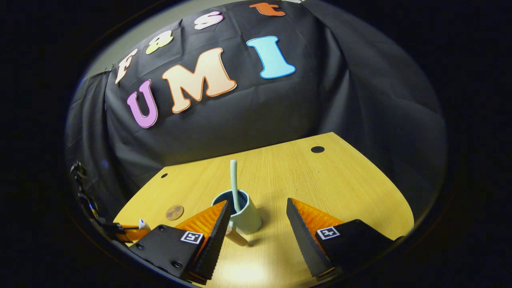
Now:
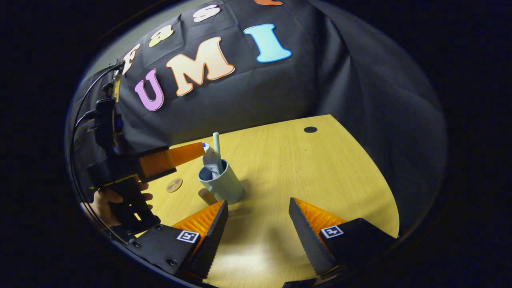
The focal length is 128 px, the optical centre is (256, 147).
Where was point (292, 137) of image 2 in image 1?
[300, 158]
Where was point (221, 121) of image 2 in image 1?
[221, 142]
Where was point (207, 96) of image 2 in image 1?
[206, 115]
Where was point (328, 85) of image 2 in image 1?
[329, 102]
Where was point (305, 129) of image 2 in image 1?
[311, 149]
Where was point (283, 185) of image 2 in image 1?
hidden
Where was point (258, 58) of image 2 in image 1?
[262, 74]
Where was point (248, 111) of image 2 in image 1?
[250, 131]
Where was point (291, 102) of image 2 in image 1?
[294, 121]
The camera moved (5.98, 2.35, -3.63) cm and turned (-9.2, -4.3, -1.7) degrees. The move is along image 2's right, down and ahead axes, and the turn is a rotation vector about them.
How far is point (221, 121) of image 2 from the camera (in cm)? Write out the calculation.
Match in image 1: (221, 142)
Lens distortion: small
With the camera's turn undone = (221, 142) rotated by (9.2, 4.3, 1.7) degrees = (231, 120)
Disparity in x = 231 − 221 = 10 px
Pixels from centre = 231 − 256 = -25 px
Depth = (focal length × move right − pixels from centre × move ahead) ÷ disparity = (128 × 5.98 − (-25) × (-3.63)) ÷ 10 = (765.44 − 90.75) ÷ 10 = 674.69 ÷ 10 = 67.5 cm
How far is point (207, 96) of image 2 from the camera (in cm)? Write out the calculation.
Match in image 1: (206, 115)
Lens distortion: too large to triangulate
Estimated depth ≈ 58.6 cm
